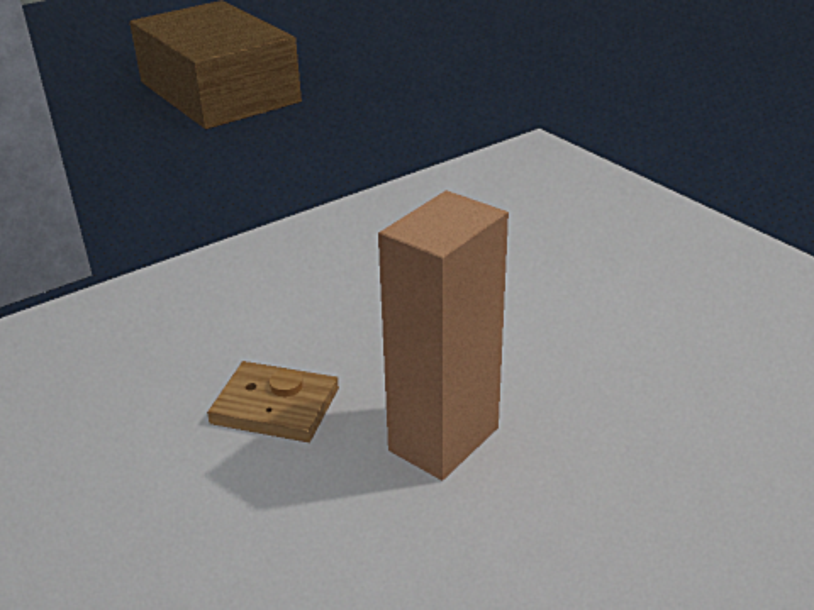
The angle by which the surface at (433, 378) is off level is 90°.
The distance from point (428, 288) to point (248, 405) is 19 centimeters.
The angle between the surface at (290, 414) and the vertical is 90°.
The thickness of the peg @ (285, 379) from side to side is 2 centimeters.
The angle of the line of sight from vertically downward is 55°.
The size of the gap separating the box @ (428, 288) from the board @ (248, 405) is 5 centimeters.
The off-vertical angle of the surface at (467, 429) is 0°.
